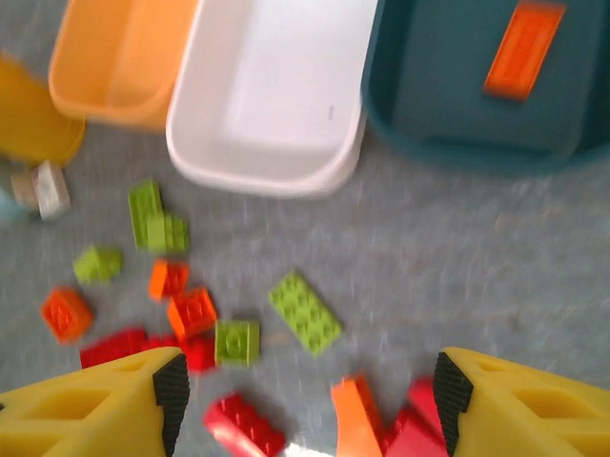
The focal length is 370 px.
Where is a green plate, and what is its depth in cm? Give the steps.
Position in the image: (305, 312)
Edge pixels: (280, 282), (330, 344)
Apparent size = sqrt((330 - 280)**2 + (344 - 282)**2) = 80 px
Actual size ~ 6.5 cm
Depth = focal length * actual size / apparent size = 370 * 6.5 / 80 = 30.1 cm
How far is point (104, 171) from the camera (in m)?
0.416
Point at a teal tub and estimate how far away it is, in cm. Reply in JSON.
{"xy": [448, 114], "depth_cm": 29.4}
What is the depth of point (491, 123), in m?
0.282
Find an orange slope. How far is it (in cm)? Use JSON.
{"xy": [355, 419], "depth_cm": 25.6}
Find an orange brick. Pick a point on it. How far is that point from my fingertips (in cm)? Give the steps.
Where the fingertips would meet: pixel (310, 365), depth ~ 9.3 cm
Orange brick: pixel (524, 49), depth ~ 26.7 cm
Forward = object depth - fingertip depth = 26.7 - 9.3 = 17.4 cm
Right of the fingertips ~ 15.6 cm
Down from the fingertips ~ -16.3 cm
Straight-line distance = sqrt(forward**2 + right**2 + down**2) = sqrt(17.4**2 + 15.6**2 + (-16.3)**2) = 28.5 cm
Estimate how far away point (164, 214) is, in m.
0.341
